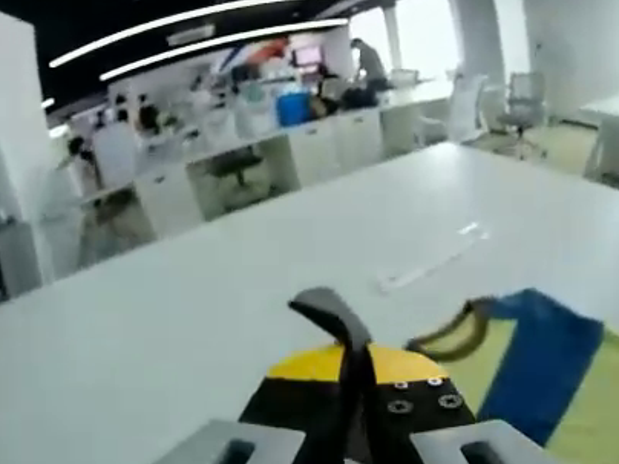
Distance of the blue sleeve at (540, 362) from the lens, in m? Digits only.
0.323
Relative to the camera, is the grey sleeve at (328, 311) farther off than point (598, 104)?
No.
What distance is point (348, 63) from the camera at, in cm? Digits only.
663.3
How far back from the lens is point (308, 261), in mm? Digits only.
697
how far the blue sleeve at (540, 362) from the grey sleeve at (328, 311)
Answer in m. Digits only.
0.383
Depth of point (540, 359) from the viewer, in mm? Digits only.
327
